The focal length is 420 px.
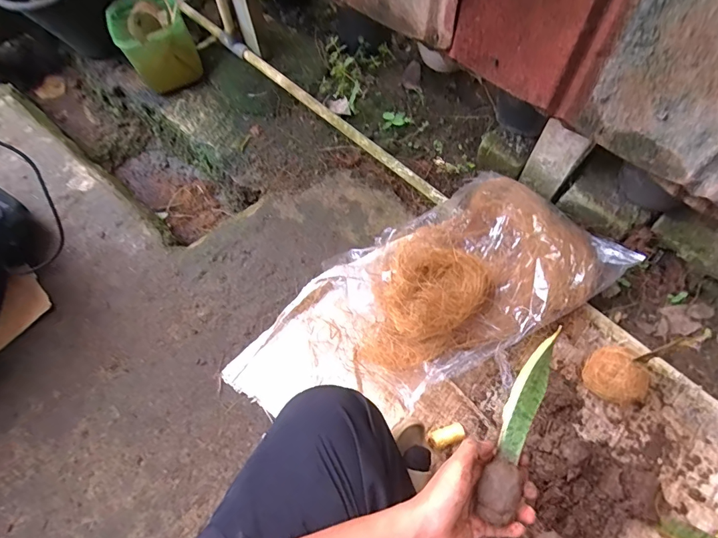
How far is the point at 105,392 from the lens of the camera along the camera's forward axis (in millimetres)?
711

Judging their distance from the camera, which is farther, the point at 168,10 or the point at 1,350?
the point at 168,10

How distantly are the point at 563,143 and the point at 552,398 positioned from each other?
1.394 ft

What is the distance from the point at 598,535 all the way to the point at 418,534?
0.364 meters

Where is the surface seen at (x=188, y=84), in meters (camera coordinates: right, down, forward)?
(-0.448, -0.487, 1.096)

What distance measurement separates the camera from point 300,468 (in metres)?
0.426

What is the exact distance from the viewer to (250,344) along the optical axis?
0.738m

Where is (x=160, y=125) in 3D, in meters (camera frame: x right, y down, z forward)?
(-0.545, -0.395, 1.141)

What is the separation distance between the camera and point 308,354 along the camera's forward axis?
71.2 cm

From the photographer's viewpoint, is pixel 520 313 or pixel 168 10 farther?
pixel 168 10

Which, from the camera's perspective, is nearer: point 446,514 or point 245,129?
point 446,514

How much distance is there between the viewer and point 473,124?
3.208ft

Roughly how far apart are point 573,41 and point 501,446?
492mm

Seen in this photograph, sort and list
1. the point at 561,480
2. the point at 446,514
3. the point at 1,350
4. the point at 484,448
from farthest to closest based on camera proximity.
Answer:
the point at 1,350 → the point at 561,480 → the point at 484,448 → the point at 446,514

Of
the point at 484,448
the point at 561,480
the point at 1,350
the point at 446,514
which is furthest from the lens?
the point at 1,350

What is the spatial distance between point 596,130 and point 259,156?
67.5 centimetres

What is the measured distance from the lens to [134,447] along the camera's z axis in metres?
0.670

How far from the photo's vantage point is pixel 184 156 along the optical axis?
44.69 inches

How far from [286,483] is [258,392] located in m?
0.294

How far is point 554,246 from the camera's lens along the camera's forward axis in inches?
26.96

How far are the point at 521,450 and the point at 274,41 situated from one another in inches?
39.96

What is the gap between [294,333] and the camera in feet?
2.430

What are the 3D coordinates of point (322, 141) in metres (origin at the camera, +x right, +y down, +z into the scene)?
(-0.084, -0.293, 0.958)
